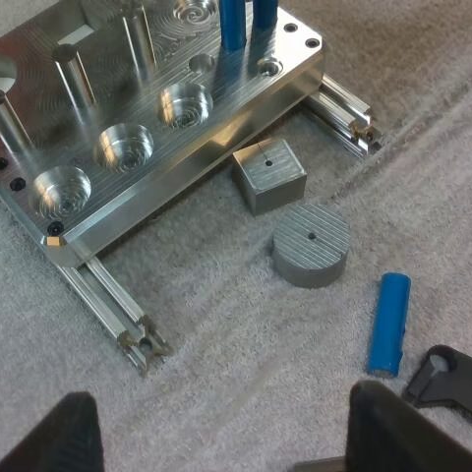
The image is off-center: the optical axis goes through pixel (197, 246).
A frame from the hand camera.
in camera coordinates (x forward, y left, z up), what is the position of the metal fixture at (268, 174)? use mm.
(411, -49, 50)
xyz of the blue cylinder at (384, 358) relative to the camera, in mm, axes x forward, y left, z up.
(357, -111, -66)
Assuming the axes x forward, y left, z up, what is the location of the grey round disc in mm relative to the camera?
(387, -75, 7)
